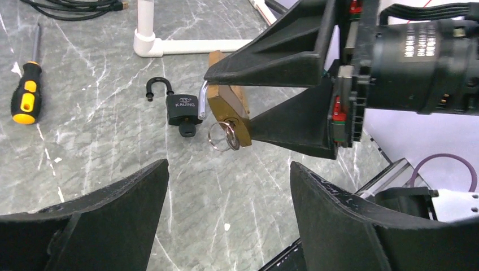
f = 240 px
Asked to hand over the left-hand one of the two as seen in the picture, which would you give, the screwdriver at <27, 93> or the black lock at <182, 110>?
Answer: the screwdriver
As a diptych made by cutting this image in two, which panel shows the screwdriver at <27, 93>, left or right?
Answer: left
